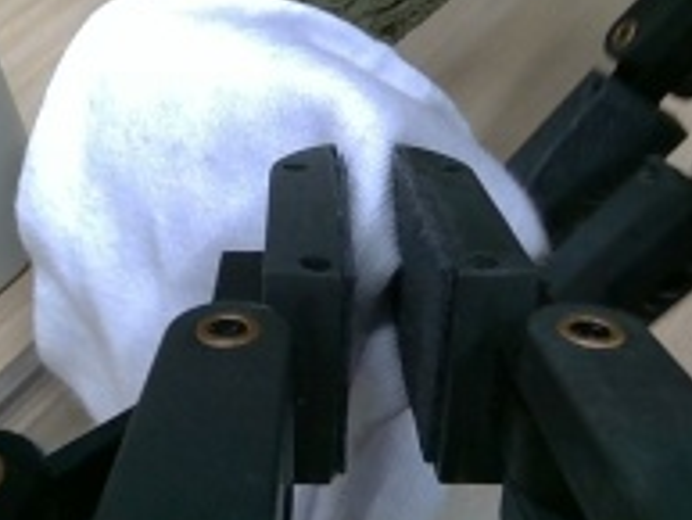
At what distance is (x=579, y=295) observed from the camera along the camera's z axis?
137 mm

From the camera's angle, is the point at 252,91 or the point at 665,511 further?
the point at 252,91

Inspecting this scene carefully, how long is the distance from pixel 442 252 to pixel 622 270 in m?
0.06

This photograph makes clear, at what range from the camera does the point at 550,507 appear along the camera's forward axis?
0.08 metres

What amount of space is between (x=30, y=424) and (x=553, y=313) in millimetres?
137

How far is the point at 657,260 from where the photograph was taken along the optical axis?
0.433 feet

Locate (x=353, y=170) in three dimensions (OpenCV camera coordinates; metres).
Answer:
(0.001, -0.013, 0.111)

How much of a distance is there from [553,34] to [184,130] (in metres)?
0.16

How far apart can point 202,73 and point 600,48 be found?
0.516 feet

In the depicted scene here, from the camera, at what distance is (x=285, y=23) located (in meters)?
0.13

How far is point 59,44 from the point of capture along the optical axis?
22.1 centimetres

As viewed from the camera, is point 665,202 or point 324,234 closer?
point 324,234

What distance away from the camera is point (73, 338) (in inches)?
5.82

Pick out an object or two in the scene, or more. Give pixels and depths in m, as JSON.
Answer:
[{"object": "white fabric", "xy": [198, 123], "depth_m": 0.113}]

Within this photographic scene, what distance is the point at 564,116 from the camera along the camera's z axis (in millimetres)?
152

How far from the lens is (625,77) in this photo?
0.15m

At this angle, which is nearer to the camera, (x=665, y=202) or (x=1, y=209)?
(x=665, y=202)

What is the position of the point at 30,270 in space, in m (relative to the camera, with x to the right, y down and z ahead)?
(-0.078, 0.003, 0.190)
